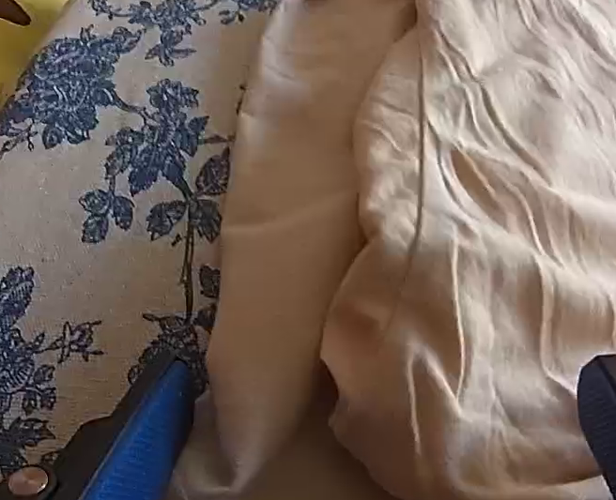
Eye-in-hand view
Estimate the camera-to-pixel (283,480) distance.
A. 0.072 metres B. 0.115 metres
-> B. 0.115 metres
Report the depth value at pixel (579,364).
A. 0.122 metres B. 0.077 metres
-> A. 0.122 metres
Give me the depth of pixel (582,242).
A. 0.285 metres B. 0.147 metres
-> B. 0.147 metres
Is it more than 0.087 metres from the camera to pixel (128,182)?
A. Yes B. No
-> A. Yes
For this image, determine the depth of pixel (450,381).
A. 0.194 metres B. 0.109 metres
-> B. 0.109 metres
